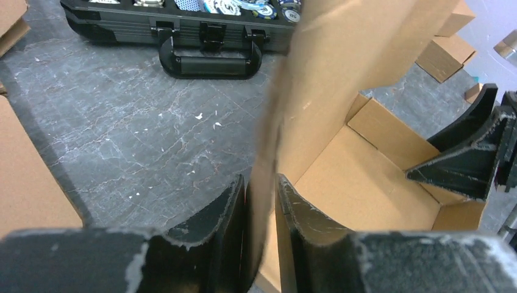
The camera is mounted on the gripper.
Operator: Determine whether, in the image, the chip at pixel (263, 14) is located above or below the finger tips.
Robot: In the image, the chip at pixel (263, 14) is above the finger tips.
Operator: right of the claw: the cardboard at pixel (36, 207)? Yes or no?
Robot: No.
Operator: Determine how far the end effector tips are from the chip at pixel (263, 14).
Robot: Close to 30.9 centimetres.
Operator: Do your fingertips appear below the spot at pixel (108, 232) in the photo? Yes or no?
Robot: No.
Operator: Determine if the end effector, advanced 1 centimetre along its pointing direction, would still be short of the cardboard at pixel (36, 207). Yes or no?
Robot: Yes.
